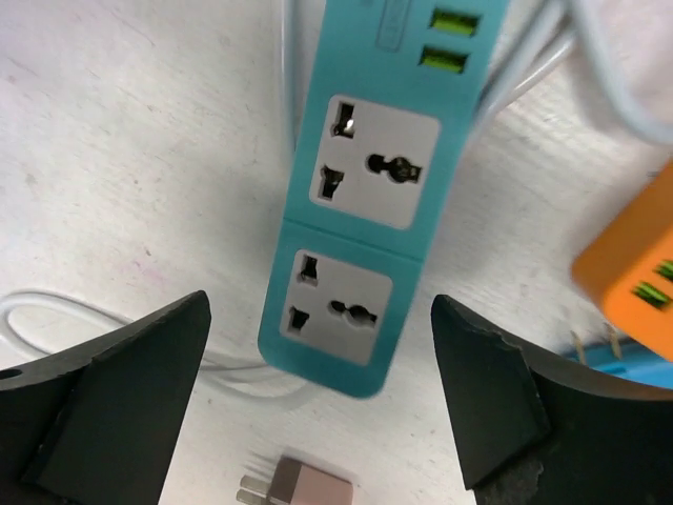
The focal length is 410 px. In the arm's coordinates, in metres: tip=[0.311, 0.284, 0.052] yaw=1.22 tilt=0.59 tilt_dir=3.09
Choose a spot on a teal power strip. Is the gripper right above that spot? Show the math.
Teal power strip: at (401, 65)
Spot straight below the gripper: (319, 304)
Error right in the image: about 0.025 m
Error up in the image: about 0.078 m
Image right, in the arm's axes = (cos(yaw), sin(yaw)) = (cos(1.22), sin(1.22)) = (0.344, 0.939)
Image up, in the arm's axes = (-sin(yaw), cos(yaw)) = (-0.939, 0.344)
Move = error right * image right + error up * image up = 0.025 * (0.344, 0.939) + 0.078 * (-0.939, 0.344) = (-0.065, 0.050) m
Target = tip + move = (0.311, 0.284) + (-0.065, 0.050) = (0.246, 0.334) m
Length of the move = sqrt((-0.065)^2 + 0.050^2) = 0.082 m
Lined up (within 0.02 m)? 0.082 >= 0.02, so no
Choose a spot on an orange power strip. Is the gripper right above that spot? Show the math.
Orange power strip: at (623, 270)
Spot straight below the gripper: (319, 304)
Error right in the image: about 0.100 m
Error up in the image: about 0.017 m
Image right, in the arm's axes = (cos(yaw), sin(yaw)) = (cos(1.22), sin(1.22)) = (0.344, 0.939)
Image up, in the arm's axes = (-sin(yaw), cos(yaw)) = (-0.939, 0.344)
Move = error right * image right + error up * image up = 0.100 * (0.344, 0.939) + 0.017 * (-0.939, 0.344) = (0.018, 0.100) m
Target = tip + move = (0.311, 0.284) + (0.018, 0.100) = (0.329, 0.384) m
Length of the move = sqrt(0.018^2 + 0.100^2) = 0.102 m
Lined up (within 0.02 m)? 0.102 >= 0.02, so no
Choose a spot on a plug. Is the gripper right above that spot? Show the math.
Plug: at (298, 483)
Spot straight below the gripper: (319, 304)
Error right in the image: about -0.020 m
Error up in the image: about -0.119 m
Image right, in the arm's axes = (cos(yaw), sin(yaw)) = (cos(1.22), sin(1.22)) = (0.344, 0.939)
Image up, in the arm's axes = (-sin(yaw), cos(yaw)) = (-0.939, 0.344)
Move = error right * image right + error up * image up = -0.020 * (0.344, 0.939) + (-0.119) * (-0.939, 0.344) = (0.105, -0.060) m
Target = tip + move = (0.311, 0.284) + (0.105, -0.060) = (0.416, 0.224) m
Length of the move = sqrt(0.105^2 + (-0.060)^2) = 0.121 m
Lined up (within 0.02 m)? 0.121 >= 0.02, so no
